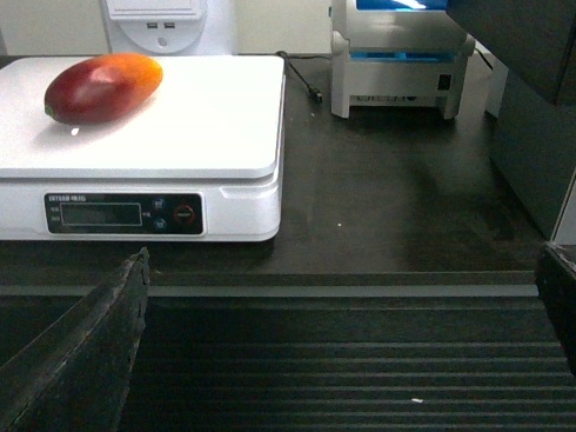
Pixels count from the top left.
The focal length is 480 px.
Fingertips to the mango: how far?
37.5 cm away.
